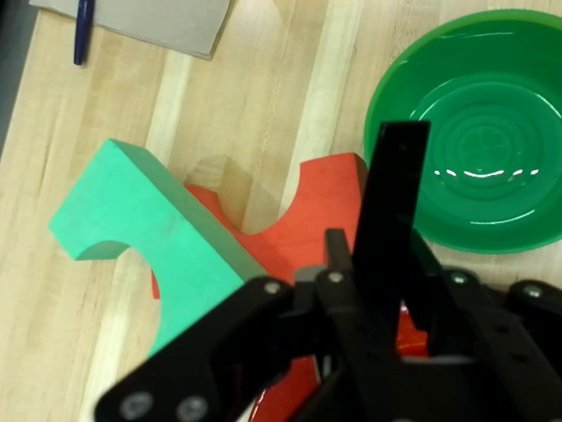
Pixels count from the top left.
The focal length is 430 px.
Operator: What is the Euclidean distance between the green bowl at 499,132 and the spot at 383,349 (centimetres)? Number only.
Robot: 19.9
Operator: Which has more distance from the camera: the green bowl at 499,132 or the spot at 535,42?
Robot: green bowl at 499,132
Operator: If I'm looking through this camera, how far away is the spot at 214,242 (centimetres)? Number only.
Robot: 24.3
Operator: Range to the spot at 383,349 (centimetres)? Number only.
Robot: 8.7
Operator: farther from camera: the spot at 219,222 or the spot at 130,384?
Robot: spot at 219,222
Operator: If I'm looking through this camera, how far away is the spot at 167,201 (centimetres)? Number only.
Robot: 25.1
